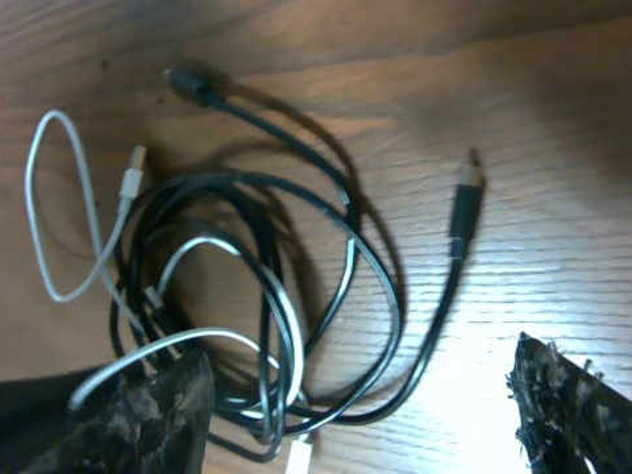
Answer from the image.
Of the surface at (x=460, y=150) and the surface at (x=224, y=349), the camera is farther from the surface at (x=224, y=349).
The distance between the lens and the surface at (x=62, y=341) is 0.311m.
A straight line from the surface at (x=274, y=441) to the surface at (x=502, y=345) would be 0.115m long.
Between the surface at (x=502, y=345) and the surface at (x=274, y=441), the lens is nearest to the surface at (x=502, y=345).
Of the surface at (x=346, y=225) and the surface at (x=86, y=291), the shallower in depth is the surface at (x=346, y=225).
